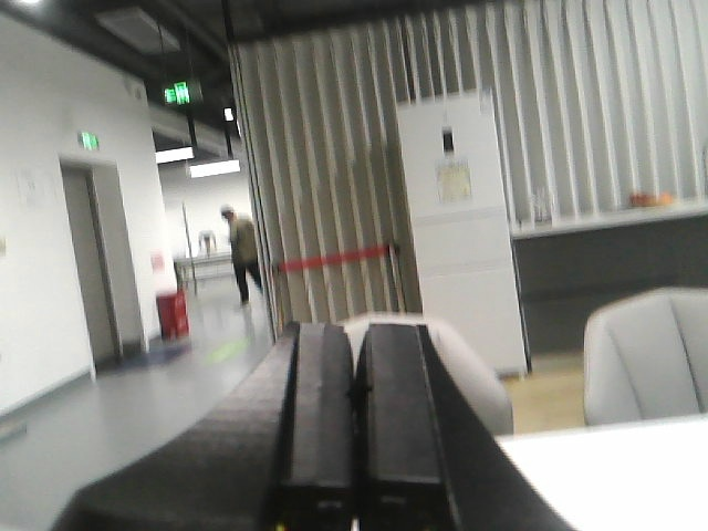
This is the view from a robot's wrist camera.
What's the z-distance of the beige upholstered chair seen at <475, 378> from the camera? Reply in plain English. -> That's 1.138 m.
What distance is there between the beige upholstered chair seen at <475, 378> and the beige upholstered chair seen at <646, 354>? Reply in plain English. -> Around 0.336 m.
